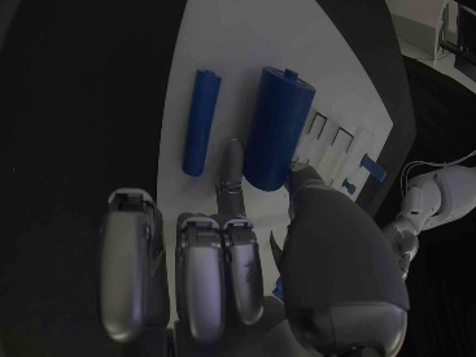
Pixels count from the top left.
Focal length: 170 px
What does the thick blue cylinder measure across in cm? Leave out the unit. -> 3.3
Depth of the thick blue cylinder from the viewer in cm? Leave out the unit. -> 10.3
